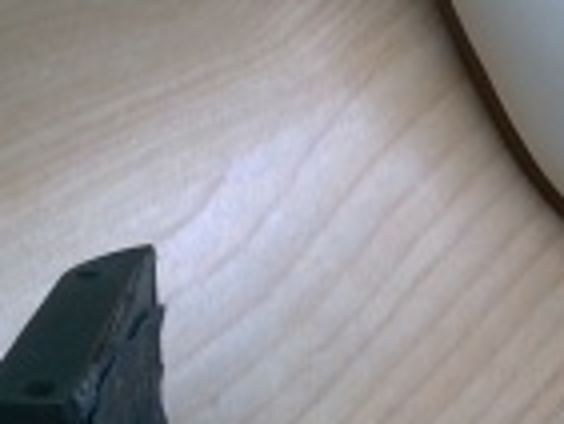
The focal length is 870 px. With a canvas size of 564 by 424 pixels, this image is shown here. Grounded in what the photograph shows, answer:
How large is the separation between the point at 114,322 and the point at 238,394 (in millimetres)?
58

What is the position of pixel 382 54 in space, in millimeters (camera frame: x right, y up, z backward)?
(21, 32, -182)

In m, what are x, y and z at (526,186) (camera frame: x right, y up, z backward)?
(0.049, 0.005, -0.177)

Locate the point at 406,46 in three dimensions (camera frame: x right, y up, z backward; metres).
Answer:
(0.026, 0.034, -0.186)

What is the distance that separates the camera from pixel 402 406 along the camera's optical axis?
0.145 m

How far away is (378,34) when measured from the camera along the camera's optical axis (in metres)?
0.184

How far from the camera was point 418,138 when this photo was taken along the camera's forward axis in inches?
6.87

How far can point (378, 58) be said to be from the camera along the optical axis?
0.182 m

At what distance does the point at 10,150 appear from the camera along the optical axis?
147 mm

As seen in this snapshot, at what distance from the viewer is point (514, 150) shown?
7.12 inches

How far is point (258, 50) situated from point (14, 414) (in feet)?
0.382

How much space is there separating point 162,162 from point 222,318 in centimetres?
3.1

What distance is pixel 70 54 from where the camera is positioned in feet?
0.524

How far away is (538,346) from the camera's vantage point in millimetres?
160

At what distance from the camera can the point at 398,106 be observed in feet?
0.581

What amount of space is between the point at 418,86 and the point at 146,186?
0.063m

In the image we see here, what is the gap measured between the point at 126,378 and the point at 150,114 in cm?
8.4
